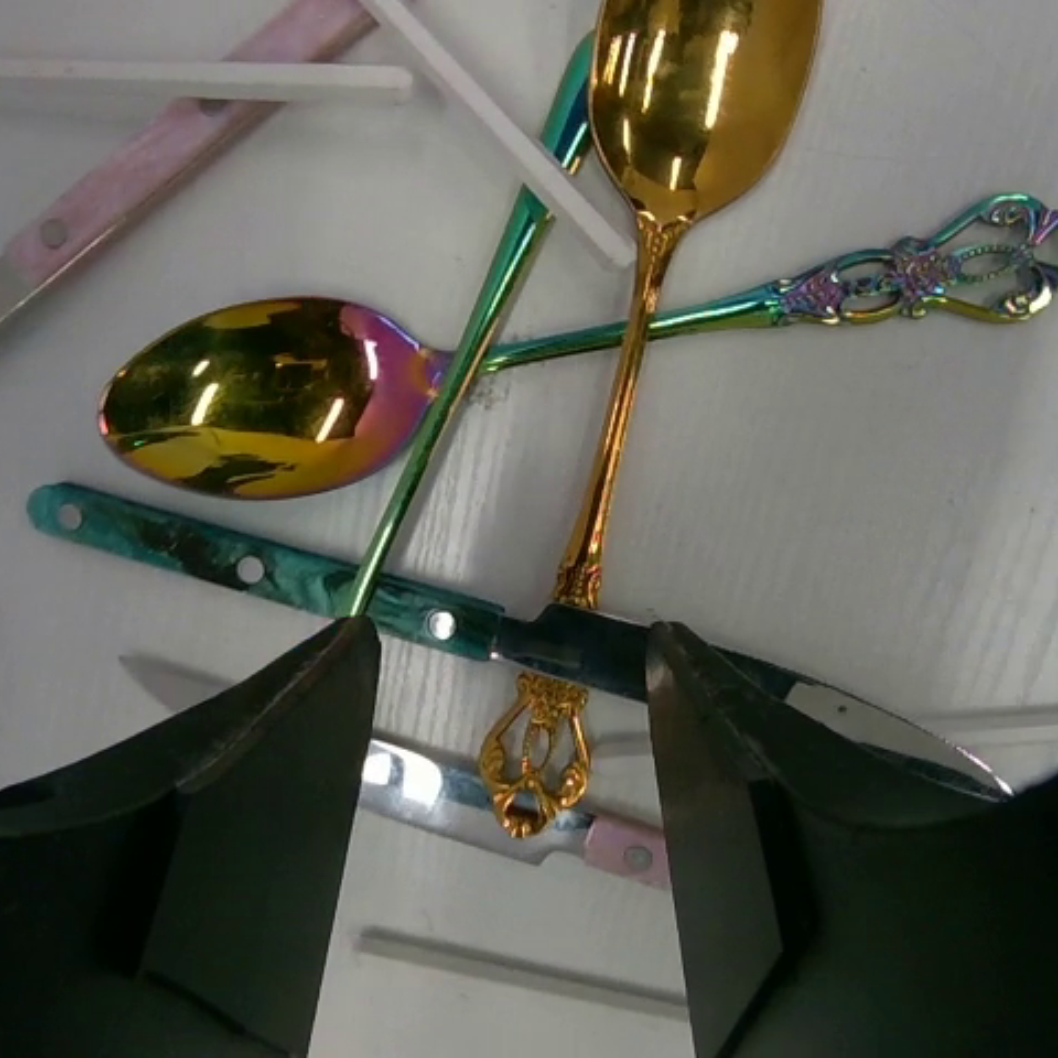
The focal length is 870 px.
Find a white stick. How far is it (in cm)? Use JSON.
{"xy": [536, 166], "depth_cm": 17.4}
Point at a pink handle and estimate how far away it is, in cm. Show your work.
Position in the image: (620, 847)
Edges: (623, 877), (639, 824)
Size in the image = √((639 − 623)² + (877 − 824)²) = 55 px
Physical size ≈ 1.4 cm
Distance = focal length × physical size ÷ size in the image = 870 × 1.4 ÷ 55 = 22.1 cm
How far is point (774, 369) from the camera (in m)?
0.185
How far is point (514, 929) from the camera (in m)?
0.210
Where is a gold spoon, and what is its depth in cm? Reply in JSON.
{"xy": [697, 78], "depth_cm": 15.9}
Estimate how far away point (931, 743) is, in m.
0.190
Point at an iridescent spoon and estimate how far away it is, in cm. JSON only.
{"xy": [325, 391], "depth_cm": 17.5}
